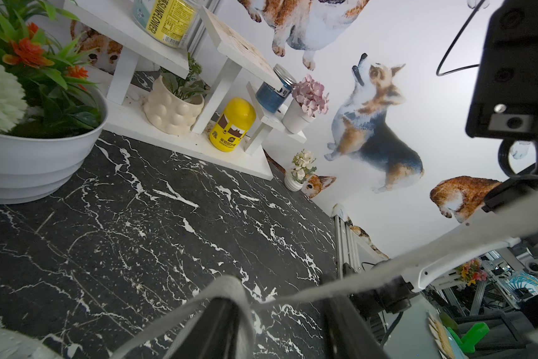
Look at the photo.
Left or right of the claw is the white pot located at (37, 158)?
left
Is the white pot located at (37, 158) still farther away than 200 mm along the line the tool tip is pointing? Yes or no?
no
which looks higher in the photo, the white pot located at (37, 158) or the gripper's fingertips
the white pot located at (37, 158)
